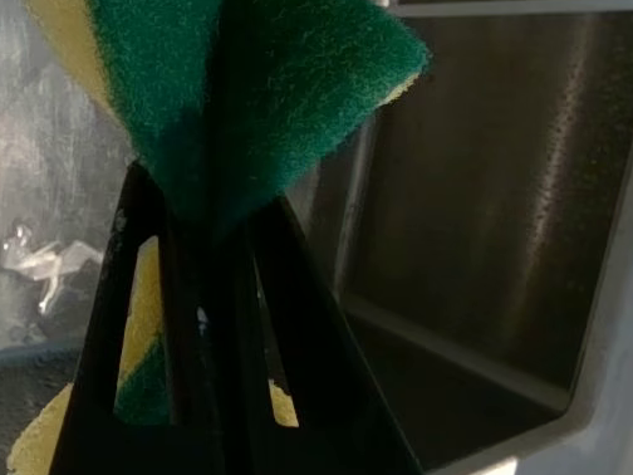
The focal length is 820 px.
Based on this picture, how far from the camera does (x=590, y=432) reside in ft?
1.99

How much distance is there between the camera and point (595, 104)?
58.2 centimetres

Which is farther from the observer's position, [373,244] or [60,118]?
[373,244]

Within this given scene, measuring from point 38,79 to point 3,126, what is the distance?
0.116ft

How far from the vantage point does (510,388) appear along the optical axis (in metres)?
0.63

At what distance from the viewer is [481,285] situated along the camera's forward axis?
640 mm

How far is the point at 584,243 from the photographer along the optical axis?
1.952ft

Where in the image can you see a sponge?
(225, 60)

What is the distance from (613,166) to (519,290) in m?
0.11

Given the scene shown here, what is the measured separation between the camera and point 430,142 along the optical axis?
652 mm

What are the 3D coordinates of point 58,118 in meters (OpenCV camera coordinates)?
(-0.155, -0.072, 0.472)

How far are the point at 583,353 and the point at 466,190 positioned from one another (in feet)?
0.45

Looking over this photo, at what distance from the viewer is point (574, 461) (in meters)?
0.60

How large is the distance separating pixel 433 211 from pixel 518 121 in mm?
91

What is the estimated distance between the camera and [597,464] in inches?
24.84

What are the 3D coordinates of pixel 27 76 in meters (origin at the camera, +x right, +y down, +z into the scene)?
(-0.167, -0.094, 0.448)
